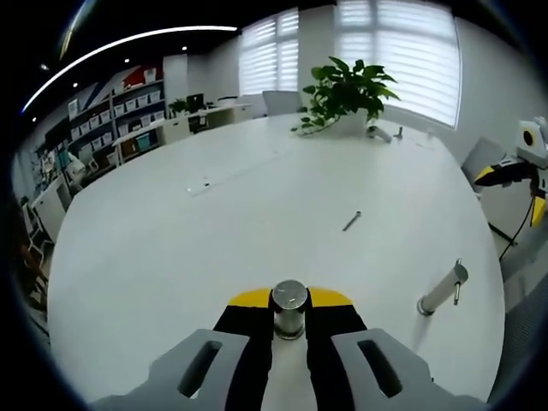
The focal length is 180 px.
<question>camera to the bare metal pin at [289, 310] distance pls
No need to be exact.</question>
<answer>4 inches</answer>
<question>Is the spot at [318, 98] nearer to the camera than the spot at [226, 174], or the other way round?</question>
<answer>The spot at [226, 174]</answer>
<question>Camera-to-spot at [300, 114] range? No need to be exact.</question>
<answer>48 inches</answer>
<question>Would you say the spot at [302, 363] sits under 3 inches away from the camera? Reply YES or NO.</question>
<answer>NO</answer>
